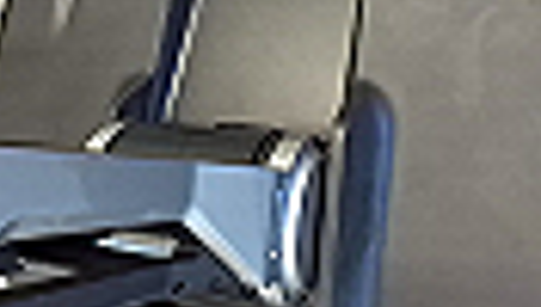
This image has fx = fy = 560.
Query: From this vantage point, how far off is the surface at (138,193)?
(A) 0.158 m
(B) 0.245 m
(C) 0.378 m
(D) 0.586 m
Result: B
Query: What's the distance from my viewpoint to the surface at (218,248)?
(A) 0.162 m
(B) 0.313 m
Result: B
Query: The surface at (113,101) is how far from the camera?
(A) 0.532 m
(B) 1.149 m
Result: A
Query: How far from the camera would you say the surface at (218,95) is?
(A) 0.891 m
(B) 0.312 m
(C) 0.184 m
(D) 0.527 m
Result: D
